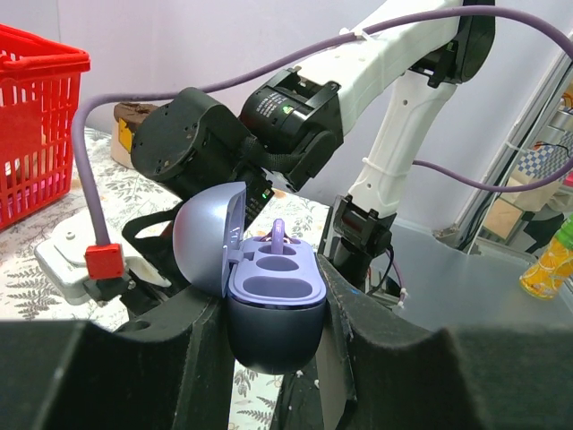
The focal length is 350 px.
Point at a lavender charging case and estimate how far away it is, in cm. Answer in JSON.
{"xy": [275, 291], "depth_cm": 9.6}
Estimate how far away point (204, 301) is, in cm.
9.2
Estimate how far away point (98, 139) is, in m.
0.832
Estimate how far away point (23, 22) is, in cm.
78.8
